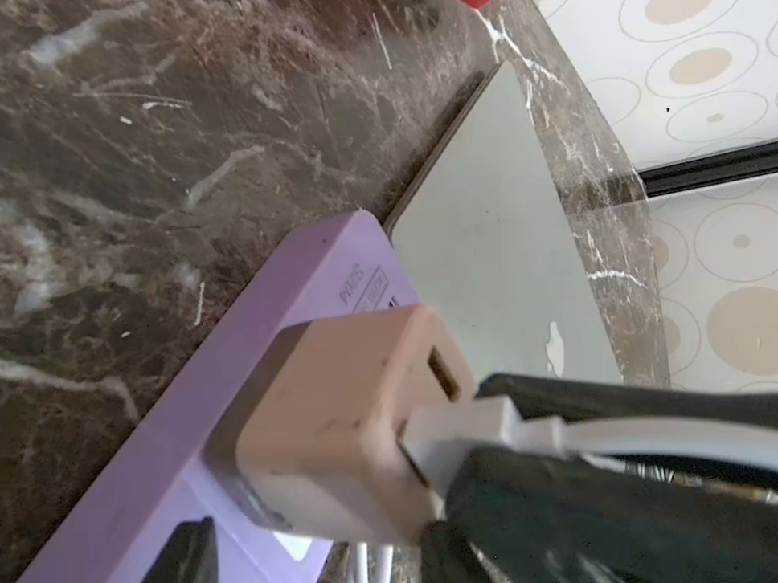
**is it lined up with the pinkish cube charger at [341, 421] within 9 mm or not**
Nope

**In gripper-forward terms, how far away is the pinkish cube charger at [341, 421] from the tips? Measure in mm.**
9 mm

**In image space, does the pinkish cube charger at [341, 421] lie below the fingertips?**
Nope

